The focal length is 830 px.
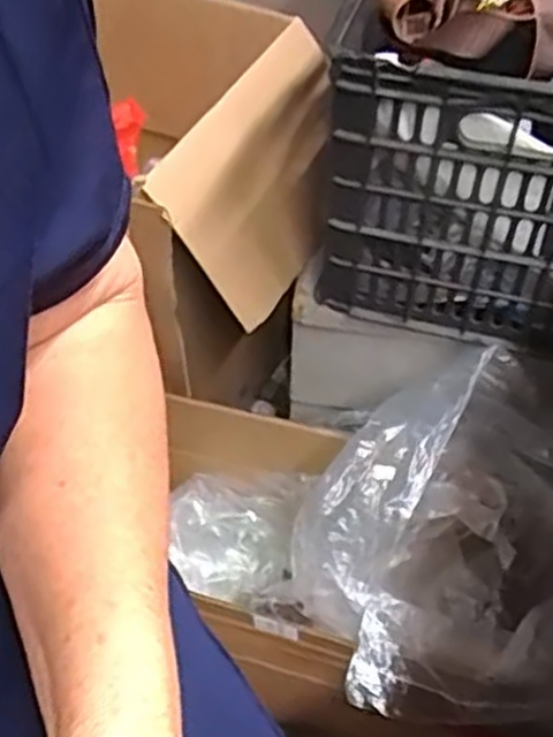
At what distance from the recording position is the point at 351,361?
97.5cm

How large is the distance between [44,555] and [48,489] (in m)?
0.02

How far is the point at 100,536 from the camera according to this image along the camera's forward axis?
0.27 meters

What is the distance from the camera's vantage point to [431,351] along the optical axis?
35.87 inches

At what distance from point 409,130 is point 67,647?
2.022ft

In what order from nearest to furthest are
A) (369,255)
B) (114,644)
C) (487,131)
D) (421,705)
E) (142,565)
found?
(114,644) < (142,565) < (421,705) < (487,131) < (369,255)

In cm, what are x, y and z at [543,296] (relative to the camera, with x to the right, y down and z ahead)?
(26.1, -6.8, 83.0)

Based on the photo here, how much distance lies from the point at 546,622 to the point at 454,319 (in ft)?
1.07

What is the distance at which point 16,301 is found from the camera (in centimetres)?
20.9

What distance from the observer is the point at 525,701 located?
25.57 inches

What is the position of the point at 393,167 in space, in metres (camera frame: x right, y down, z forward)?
(0.108, -0.182, 0.794)

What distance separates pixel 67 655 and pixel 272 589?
0.72 metres

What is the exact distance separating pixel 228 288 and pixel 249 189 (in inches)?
4.89

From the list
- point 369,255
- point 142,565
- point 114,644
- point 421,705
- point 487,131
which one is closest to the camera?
point 114,644

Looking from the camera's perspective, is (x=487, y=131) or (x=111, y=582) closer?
(x=111, y=582)

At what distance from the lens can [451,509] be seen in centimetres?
79.5

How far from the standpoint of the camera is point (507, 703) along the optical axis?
2.134 feet

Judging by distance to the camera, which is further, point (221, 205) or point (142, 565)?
point (221, 205)

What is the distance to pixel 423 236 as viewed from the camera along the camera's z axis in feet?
2.71

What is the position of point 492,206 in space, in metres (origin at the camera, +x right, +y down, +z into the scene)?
(0.196, -0.144, 0.779)

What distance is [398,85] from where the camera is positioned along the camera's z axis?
0.73m

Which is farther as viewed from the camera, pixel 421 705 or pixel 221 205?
pixel 221 205
